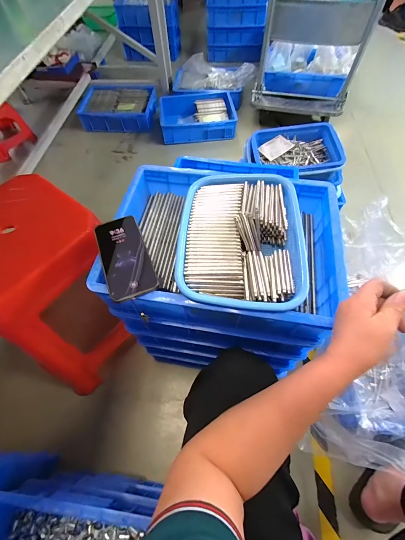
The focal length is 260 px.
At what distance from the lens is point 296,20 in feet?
4.152

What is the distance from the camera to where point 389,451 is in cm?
61.9

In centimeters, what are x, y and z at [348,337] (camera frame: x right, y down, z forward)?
(16.9, 7.8, 30.4)

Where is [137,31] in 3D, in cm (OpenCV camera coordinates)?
(-44.3, -162.8, 179.3)

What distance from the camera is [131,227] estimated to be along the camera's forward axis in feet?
1.528

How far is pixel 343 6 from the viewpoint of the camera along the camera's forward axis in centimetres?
104.8

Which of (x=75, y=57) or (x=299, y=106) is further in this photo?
(x=75, y=57)

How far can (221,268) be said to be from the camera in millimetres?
439

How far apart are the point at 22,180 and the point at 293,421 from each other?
71.8 cm

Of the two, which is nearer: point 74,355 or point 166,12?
point 74,355

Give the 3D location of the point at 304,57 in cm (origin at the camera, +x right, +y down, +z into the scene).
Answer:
(52.7, -109.6, 135.9)

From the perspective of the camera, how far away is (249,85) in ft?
4.962

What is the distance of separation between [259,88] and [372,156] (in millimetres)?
642

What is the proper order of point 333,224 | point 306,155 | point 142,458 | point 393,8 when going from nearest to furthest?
point 333,224
point 142,458
point 306,155
point 393,8

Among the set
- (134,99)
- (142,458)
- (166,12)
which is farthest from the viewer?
(166,12)

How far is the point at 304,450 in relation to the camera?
0.688 m

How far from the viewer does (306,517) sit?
0.640 metres

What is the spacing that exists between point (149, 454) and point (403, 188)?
1440mm

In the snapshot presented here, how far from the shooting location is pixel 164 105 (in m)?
1.509

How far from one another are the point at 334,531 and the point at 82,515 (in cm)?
58.8

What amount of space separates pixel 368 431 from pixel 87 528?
62.4cm

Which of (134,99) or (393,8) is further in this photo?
(393,8)

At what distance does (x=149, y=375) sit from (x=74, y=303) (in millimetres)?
322
